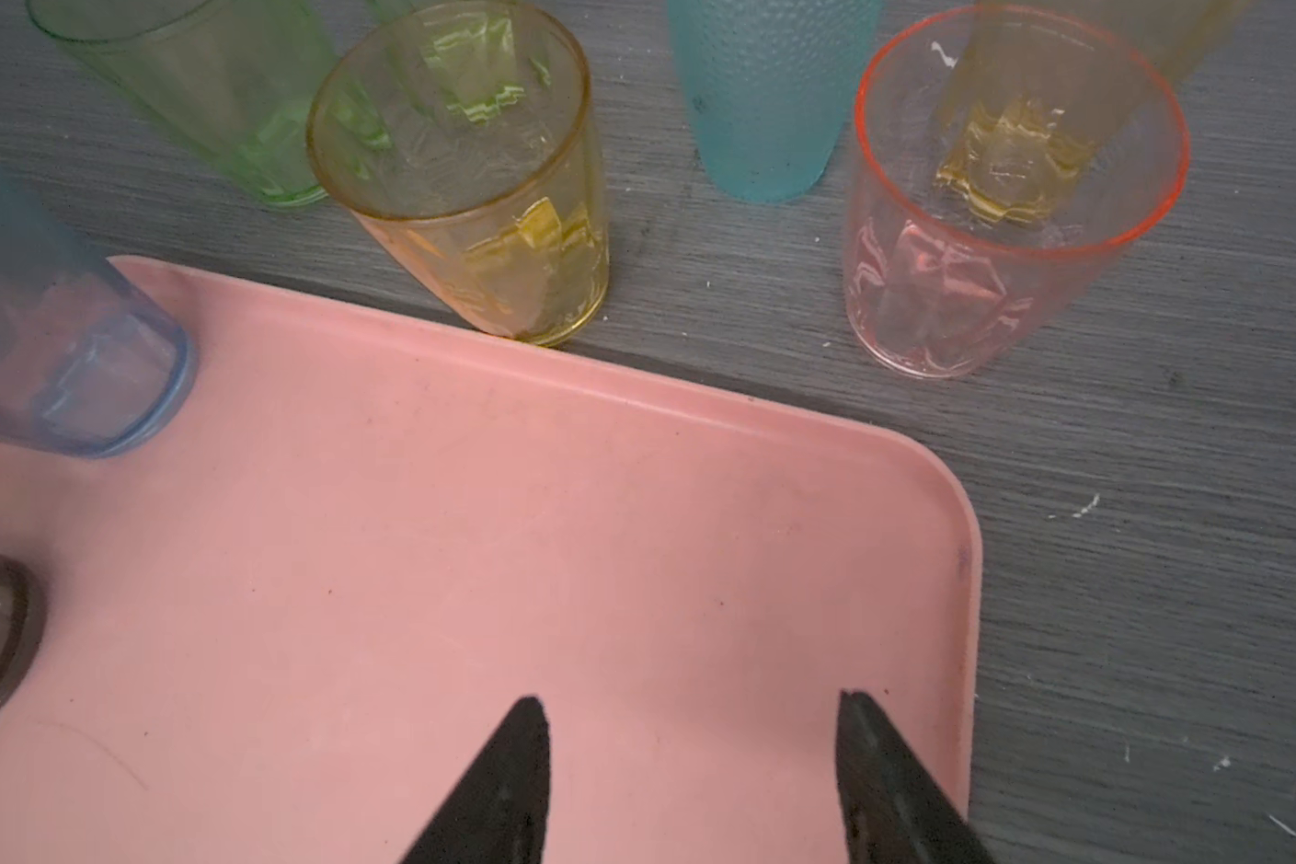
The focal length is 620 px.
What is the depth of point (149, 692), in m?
0.203
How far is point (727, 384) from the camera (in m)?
0.237
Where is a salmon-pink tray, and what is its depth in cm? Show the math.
Position in the image: (423, 521)
Edge pixels: (46, 586), (978, 586)
Apparent size = 978 − 46 = 932 px
Actual size ≈ 32.0 cm
Depth = focal length × actual size ÷ apparent size = 620 × 32.0 ÷ 932 = 21.3 cm
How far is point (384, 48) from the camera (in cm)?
19.4
